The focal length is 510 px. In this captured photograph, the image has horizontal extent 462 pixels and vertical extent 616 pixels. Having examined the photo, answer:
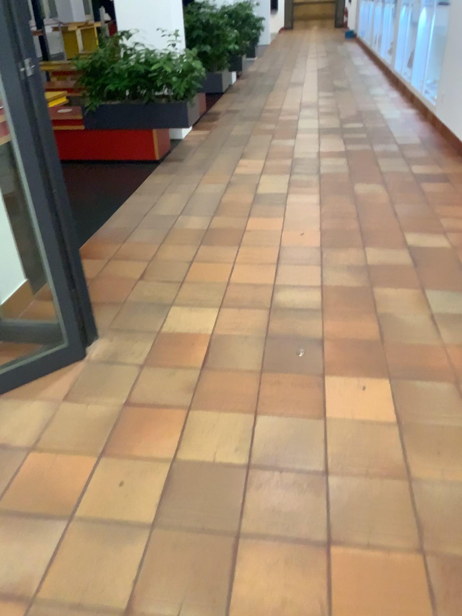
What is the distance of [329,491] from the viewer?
62.5 inches

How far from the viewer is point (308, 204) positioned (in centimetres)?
381

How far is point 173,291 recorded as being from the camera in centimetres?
273

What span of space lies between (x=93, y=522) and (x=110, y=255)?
193 centimetres

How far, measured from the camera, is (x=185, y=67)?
4547mm

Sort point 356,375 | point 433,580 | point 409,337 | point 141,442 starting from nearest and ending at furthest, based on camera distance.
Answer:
point 433,580 < point 141,442 < point 356,375 < point 409,337

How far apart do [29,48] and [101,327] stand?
1.22 metres

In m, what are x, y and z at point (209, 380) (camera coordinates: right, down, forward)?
(-0.08, 0.32, 2.08)

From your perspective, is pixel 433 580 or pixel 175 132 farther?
pixel 175 132

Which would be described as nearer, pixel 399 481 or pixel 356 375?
pixel 399 481

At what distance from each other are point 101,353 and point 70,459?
1.99 feet

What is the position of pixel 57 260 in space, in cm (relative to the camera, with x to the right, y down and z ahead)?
(-66, -16, 196)

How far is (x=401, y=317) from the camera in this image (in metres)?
2.43

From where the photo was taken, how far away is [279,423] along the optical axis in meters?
1.85

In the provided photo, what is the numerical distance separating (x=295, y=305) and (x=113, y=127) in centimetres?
297

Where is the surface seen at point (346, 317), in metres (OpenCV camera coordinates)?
(0.56, 0.08, 2.45)

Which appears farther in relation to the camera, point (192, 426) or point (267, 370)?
point (267, 370)

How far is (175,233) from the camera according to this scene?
3.43 meters

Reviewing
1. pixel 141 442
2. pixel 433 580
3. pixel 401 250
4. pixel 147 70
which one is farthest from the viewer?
pixel 147 70

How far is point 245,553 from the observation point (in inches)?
55.3

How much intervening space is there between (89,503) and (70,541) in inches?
5.2

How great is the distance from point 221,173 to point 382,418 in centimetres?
322

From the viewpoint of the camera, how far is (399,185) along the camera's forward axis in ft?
13.5
